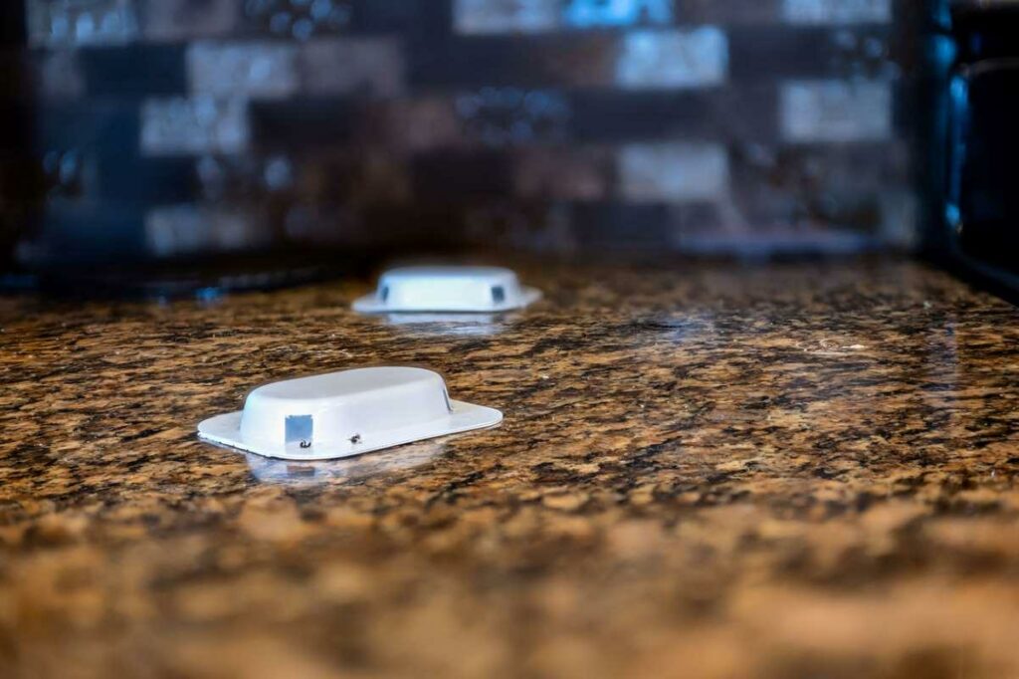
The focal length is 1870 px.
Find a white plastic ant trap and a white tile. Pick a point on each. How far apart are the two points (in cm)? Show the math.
White plastic ant trap: at (346, 414), depth ≈ 41.9 cm
White tile: at (202, 230), depth ≈ 77.2 cm
Offset in the image plane ≈ 10.9 cm
Depth offset = 77.2 - 41.9 = 35.3 cm
Distance = √(offset in the image plane² + depth offset²) = √(10.9² + 35.3²) = 36.9 cm
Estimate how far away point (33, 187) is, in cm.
77.9
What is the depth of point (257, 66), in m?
0.763
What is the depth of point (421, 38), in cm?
75.6
